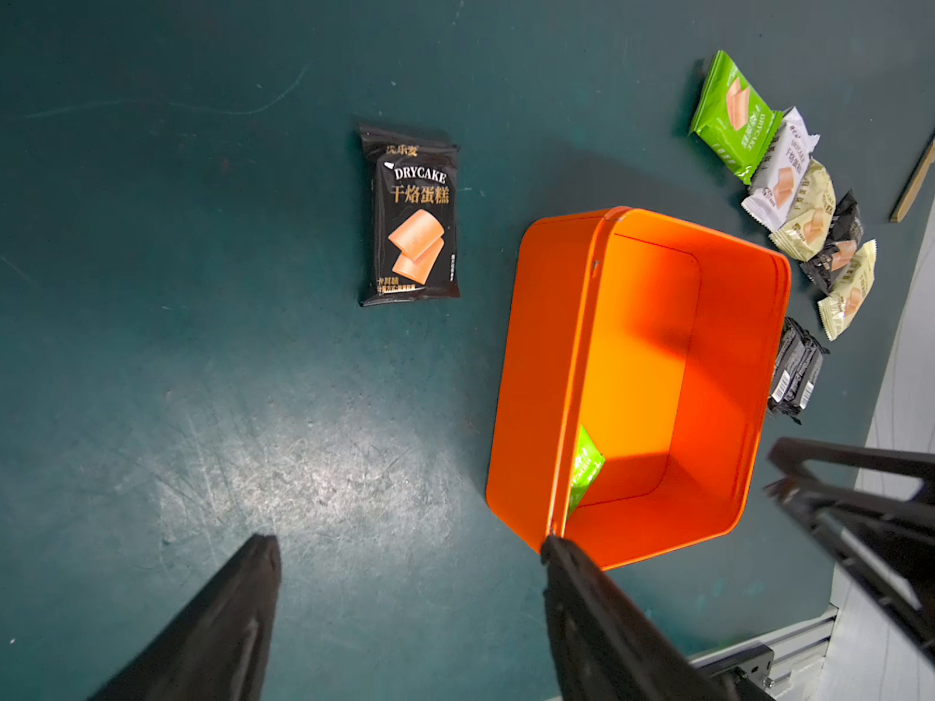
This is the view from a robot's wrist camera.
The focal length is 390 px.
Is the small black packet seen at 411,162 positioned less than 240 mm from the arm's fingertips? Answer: yes
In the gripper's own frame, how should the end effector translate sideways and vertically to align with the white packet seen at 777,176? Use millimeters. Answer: 294 right, 57 up
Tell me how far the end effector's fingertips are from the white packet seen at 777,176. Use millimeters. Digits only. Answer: 406
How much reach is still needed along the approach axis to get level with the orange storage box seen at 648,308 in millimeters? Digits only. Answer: 201
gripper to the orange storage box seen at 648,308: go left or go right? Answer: right
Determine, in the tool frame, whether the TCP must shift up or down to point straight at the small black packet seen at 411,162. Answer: up
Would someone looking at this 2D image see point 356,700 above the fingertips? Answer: no
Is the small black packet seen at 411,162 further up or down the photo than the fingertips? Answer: up
